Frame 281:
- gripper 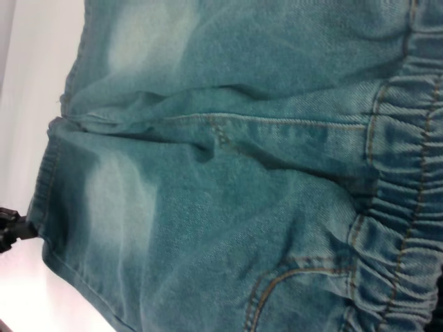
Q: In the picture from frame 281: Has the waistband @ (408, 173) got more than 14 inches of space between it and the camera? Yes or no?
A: no
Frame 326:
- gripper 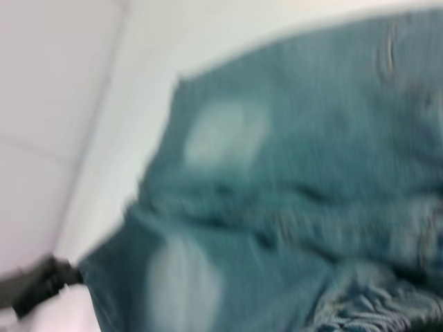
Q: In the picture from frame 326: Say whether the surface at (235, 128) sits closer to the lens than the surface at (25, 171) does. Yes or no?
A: yes
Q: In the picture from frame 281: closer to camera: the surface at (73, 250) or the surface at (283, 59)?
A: The surface at (283, 59), it seems.
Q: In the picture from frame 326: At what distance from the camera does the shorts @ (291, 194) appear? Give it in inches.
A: Estimated at 14.2 inches.
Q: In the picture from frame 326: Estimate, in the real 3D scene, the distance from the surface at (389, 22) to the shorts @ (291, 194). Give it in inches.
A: 6.2 inches or so.
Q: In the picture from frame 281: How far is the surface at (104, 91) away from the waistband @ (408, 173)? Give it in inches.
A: I get 14.4 inches.
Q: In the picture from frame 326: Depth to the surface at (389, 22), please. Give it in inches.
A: Close to 13.2 inches.
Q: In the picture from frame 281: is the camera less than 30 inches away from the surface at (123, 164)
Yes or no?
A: yes
